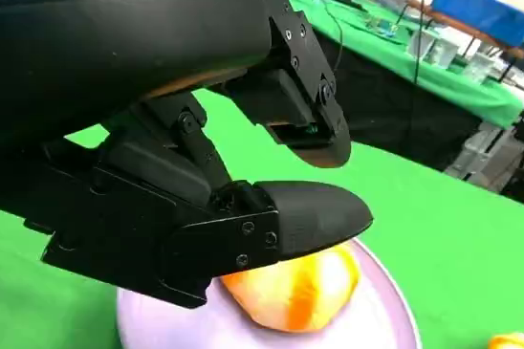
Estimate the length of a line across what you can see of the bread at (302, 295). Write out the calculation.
Physical size ≈ 8.0 cm
Edges: (244, 311), (358, 280)
Size in pixels = √((358 - 244)² + (311 - 280)²) = 118 px
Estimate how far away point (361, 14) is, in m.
1.039
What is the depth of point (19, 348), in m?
0.187
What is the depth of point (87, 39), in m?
0.055
